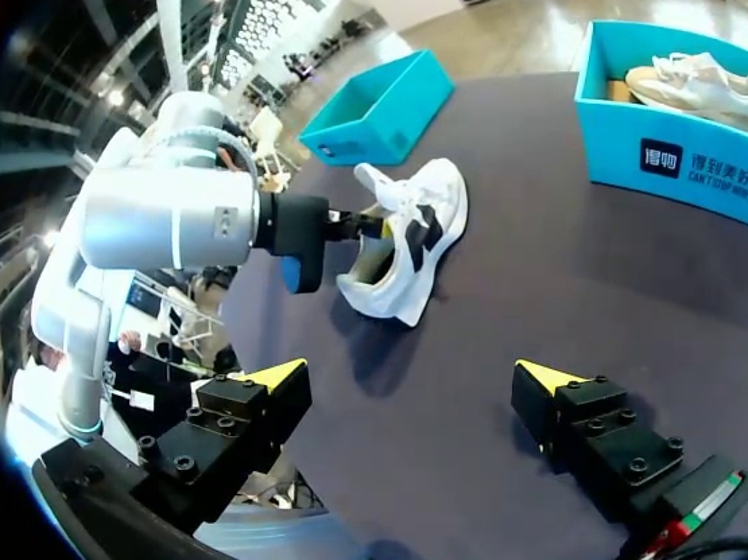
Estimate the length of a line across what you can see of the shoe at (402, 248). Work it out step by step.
True size: about 21.1 cm
Endpoints: (391, 316), (414, 175)
Apparent size = sqrt((414 - 391)^2 + (316 - 175)^2) = 143 px
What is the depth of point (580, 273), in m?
0.303
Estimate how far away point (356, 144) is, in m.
0.616
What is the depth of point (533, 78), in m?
0.512
